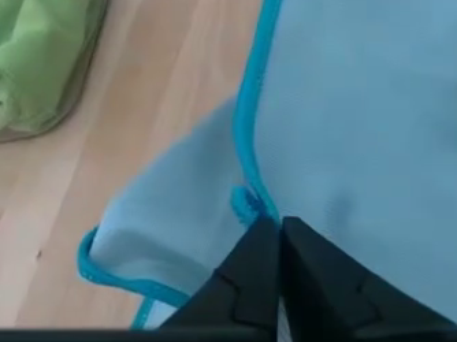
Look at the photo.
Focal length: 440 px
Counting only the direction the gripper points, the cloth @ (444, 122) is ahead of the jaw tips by 5 cm.
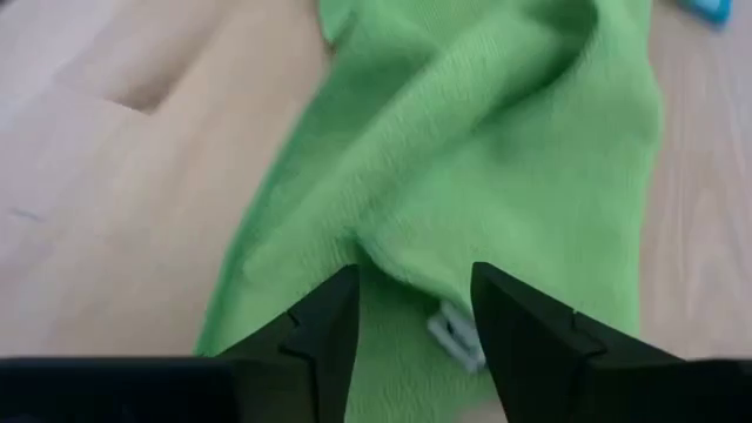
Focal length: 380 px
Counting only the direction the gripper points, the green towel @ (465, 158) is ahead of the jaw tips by 5 cm.
